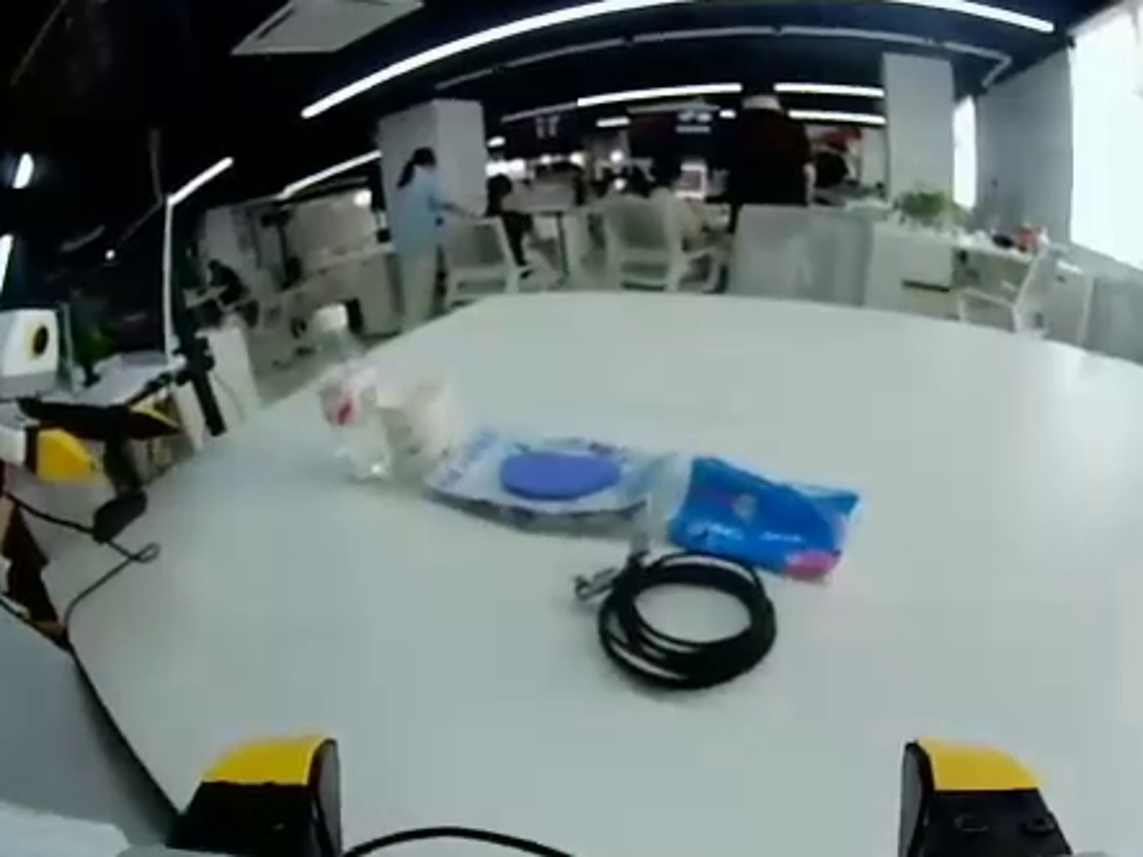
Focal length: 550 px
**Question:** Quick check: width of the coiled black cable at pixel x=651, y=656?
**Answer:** about 0.105 metres

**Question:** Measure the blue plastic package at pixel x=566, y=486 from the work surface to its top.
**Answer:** about 0.022 metres

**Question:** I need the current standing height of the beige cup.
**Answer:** about 0.080 metres

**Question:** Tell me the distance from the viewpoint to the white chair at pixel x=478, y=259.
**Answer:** about 2.985 metres

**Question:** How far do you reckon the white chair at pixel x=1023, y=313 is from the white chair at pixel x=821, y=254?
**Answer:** about 1.396 metres

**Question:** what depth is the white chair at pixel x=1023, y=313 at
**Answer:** about 1.932 metres

